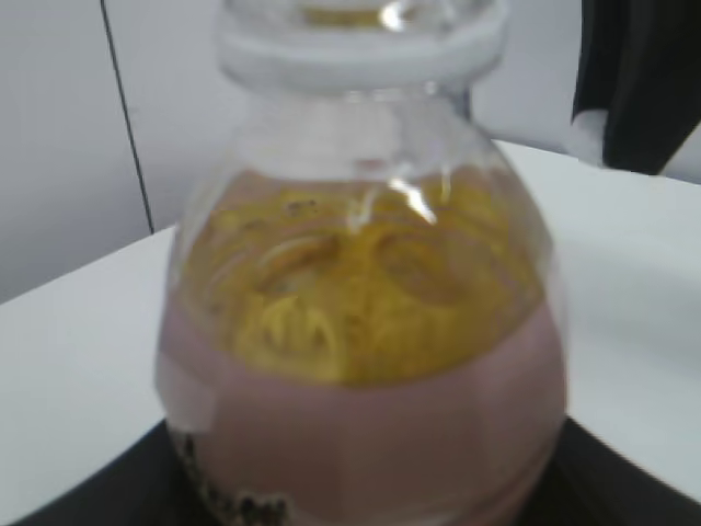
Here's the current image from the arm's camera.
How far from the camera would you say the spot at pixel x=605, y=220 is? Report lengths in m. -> Somewhere near 0.530 metres.
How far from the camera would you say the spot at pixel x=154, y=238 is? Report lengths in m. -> Somewhere near 0.514 metres.
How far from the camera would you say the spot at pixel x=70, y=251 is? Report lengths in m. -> Somewhere near 0.543 metres.
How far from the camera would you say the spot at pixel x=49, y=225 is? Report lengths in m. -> Somewhere near 0.518 metres.
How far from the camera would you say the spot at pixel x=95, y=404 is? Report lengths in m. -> Somewhere near 0.338 metres.
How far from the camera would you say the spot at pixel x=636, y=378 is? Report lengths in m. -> Somewhere near 0.353 metres.
